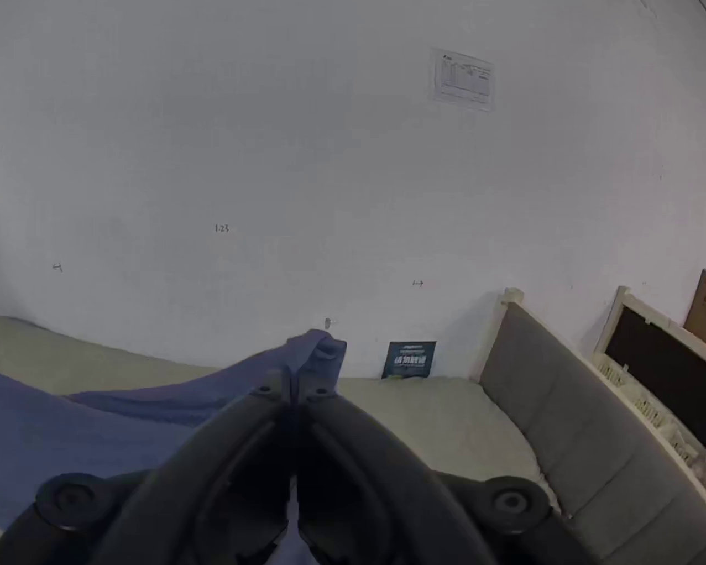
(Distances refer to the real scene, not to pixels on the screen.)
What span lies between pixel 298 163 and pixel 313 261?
28.2 centimetres

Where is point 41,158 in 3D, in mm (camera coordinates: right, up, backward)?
(-1020, 378, -621)

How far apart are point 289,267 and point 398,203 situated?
1.201 feet

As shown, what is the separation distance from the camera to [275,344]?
3.250ft

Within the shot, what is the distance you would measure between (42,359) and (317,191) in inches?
42.40

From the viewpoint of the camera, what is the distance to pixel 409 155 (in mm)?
830

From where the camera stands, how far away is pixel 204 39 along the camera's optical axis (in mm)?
608

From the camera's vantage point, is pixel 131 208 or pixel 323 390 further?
pixel 131 208

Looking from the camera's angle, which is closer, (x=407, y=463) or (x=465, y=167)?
(x=407, y=463)

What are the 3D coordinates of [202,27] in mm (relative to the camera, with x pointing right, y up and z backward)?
(-392, 693, -592)

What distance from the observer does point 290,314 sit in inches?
37.71

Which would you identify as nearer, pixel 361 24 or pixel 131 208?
pixel 361 24

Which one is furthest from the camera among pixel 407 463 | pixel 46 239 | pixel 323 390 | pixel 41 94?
pixel 46 239

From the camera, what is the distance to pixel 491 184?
2.958 ft

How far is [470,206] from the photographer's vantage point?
0.916m

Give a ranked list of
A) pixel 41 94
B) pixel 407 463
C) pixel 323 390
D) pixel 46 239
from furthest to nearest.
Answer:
pixel 46 239 → pixel 41 94 → pixel 323 390 → pixel 407 463

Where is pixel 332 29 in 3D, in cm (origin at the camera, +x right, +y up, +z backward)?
(-2.8, 67.7, -66.1)

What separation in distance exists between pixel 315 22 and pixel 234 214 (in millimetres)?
596

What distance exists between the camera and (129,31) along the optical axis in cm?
53.9

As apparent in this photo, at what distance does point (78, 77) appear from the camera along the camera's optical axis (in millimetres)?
552

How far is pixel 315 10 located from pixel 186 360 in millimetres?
1182

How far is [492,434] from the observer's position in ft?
2.675

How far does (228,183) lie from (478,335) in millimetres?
983
